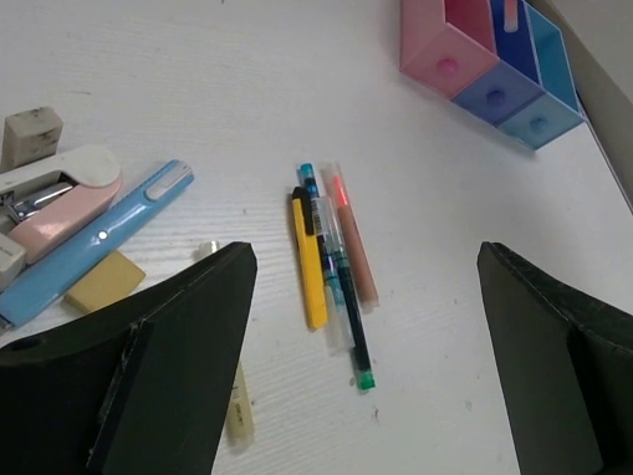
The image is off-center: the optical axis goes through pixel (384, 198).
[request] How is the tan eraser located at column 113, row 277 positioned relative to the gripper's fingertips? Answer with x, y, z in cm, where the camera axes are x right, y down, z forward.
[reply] (-13.7, 2.6, 10.6)
